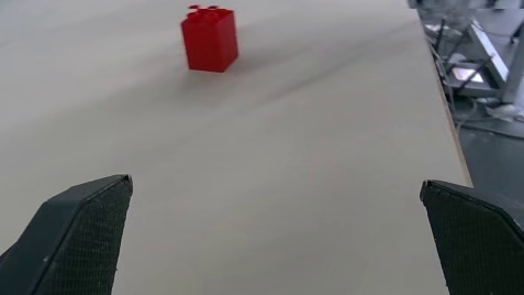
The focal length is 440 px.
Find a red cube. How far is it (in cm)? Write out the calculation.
Location: (209, 31)
Edges: (207, 8), (212, 70)
Span in pixels = √((212 - 207)² + (70 - 8)²) = 62 px
Physical span ≈ 4.6 cm
Depth = focal length × physical span / span in pixels = 440 × 4.6 / 62 = 32.6 cm
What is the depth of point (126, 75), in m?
0.351
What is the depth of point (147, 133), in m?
0.279
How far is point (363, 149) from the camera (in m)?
0.240
